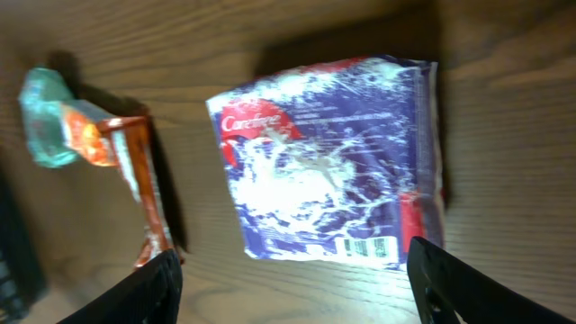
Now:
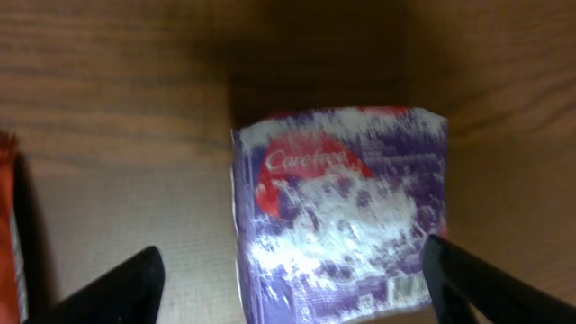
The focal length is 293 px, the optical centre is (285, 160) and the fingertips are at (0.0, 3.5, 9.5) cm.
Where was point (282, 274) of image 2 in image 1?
[247, 210]
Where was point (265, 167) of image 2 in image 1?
[222, 129]
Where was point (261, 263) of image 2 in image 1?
[236, 200]
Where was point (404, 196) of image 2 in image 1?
[338, 160]
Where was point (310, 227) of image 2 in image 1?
[251, 179]
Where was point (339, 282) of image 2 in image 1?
[283, 228]
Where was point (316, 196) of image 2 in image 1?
[254, 154]
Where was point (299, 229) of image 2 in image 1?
[246, 179]
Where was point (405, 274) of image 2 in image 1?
[352, 237]
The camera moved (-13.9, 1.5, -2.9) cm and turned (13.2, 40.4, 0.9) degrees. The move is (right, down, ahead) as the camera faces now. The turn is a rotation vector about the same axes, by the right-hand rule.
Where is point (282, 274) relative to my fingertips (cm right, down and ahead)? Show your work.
Match in image 1: (247, 210)
Lens distortion: small
Without the rotation = (247, 210) rotated by (-13.2, -40.4, -0.9) degrees = (-58, 337)
Disparity in x = -58 - 282 = -340 px
Pixels from centre = -58 - 285 = -343 px
Depth = (focal length · move right - pixels from centre · move ahead) / disparity = (293 · (-13.9) - (-343) · (-2.9)) / (-340) = (-4072.7 - 994.7) / (-340) = -5067.4 / (-340) = 14.9 cm
Right of the camera = (x - centre x) · depth / focal length = (282 - 285) · 14.9 / 293 = -0.2 cm
Down from the camera = (y - centre y) · depth / focal length = (274 - 160) · 14.9 / 293 = 5.8 cm
From the fingertips = (right, down, depth) - fingertips = (-0.2, 5.8, 14.9) - (0.0, 3.5, 9.5) = (-0.2, 2.3, 5.4) cm
Would closing now pinch that exact spot? no
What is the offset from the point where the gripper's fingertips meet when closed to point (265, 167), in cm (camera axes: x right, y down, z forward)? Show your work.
Match in image 1: (222, 129)
Lens distortion: small
Without the rotation = (222, 129) rotated by (-13.2, -40.4, -0.9) degrees = (-99, 206)
Disparity in x = -99 - 265 = -364 px
Pixels from centre = -99 - 285 = -384 px
Depth = (focal length · move right - pixels from centre · move ahead) / disparity = (293 · (-13.9) - (-384) · (-2.9)) / (-364) = (-4072.7 - 1113.6) / (-364) = -5186.3 / (-364) = 14.2 cm
Right of the camera = (x - centre x) · depth / focal length = (265 - 285) · 14.2 / 293 = -1.0 cm
Down from the camera = (y - centre y) · depth / focal length = (167 - 160) · 14.2 / 293 = 0.3 cm
From the fingertips = (right, down, depth) - fingertips = (-1.0, 0.3, 14.2) - (0.0, 3.5, 9.5) = (-1.0, -3.2, 4.7) cm
Would closing now pinch that exact spot? no
